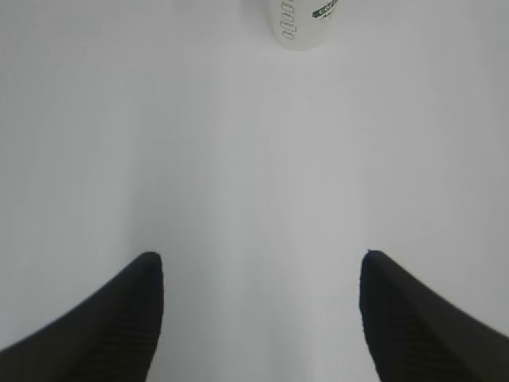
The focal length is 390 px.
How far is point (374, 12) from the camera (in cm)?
41.8
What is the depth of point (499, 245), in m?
0.319
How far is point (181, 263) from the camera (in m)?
0.324
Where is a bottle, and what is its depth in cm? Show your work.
Location: (301, 21)
Endpoints: (272, 25), (330, 25)
Apparent size = 330 − 272 = 58 px
Actual size ≈ 5.7 cm
Distance = focal length × actual size ÷ apparent size = 390 × 5.7 ÷ 58 = 38.3 cm
